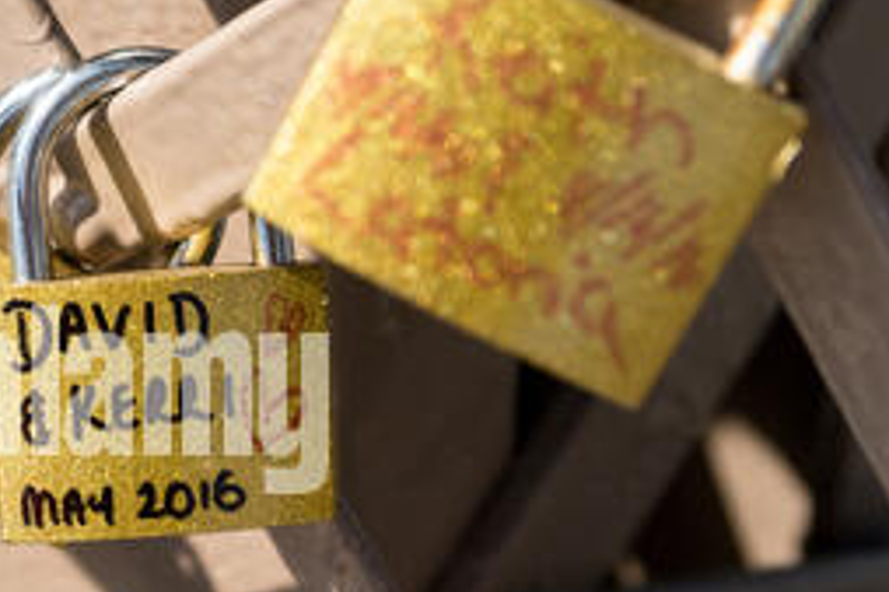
spatial distance the padlock body @ (519, 155) to the gold padlock @ (152, 373) ... 5 centimetres.
sensor-to-padlock body @ (519, 155) distance ... 29 centimetres.
